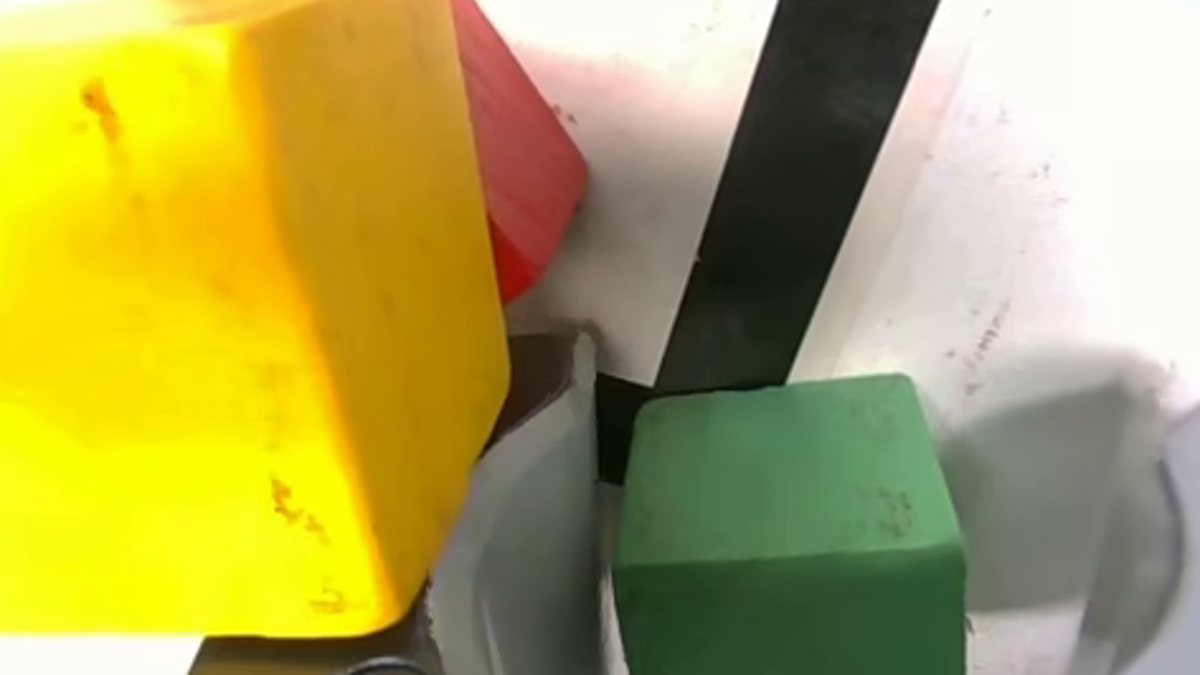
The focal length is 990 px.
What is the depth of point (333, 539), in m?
0.066
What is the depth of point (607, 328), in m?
0.143
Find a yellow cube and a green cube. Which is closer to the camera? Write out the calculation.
Yellow cube: pixel (135, 300), depth: about 5.7 cm
Green cube: pixel (792, 559), depth: about 11.0 cm
Depths: 5.7 < 11.0
Closer to the camera: yellow cube
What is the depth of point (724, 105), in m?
0.125
